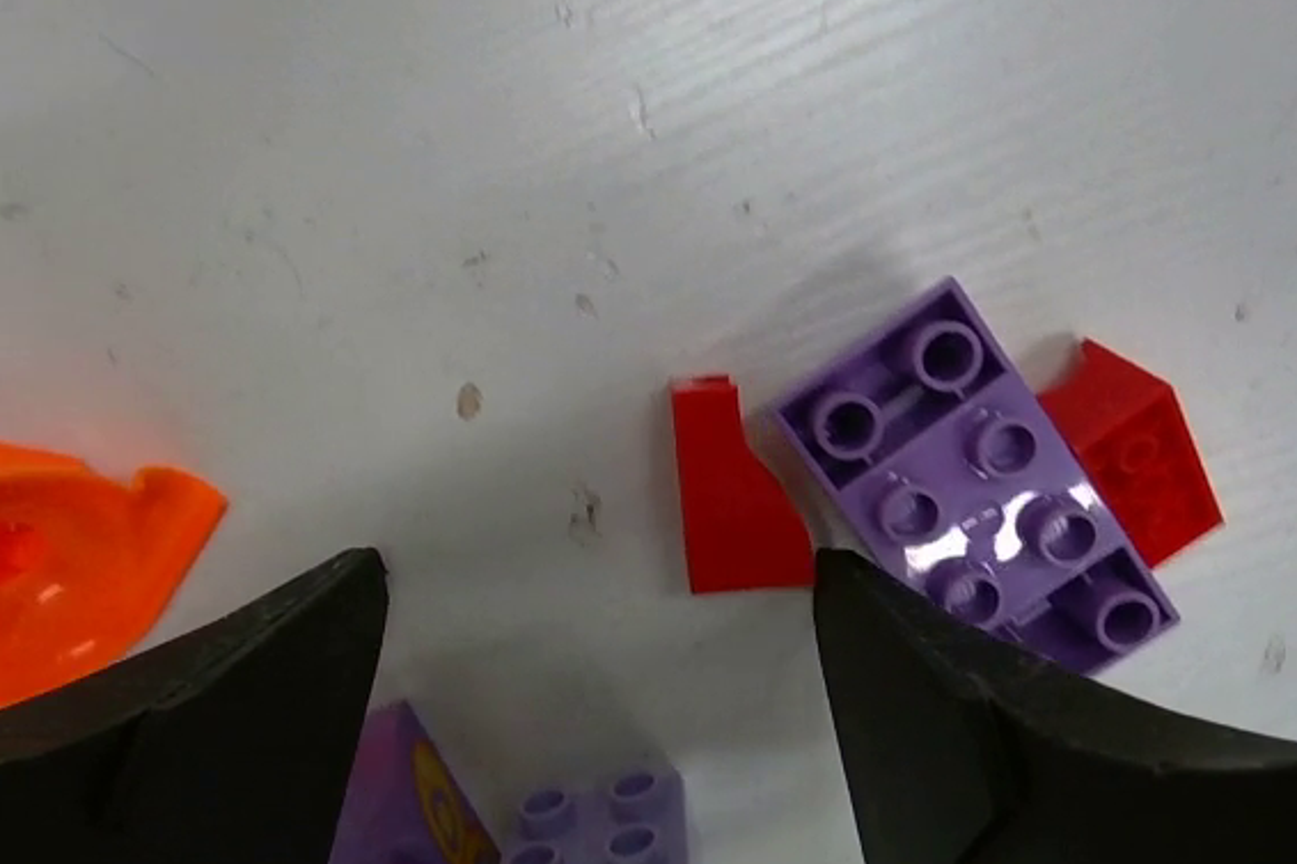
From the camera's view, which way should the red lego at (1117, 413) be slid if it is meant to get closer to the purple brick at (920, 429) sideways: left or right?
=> Left.
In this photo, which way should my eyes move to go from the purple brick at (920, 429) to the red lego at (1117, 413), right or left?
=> Right.
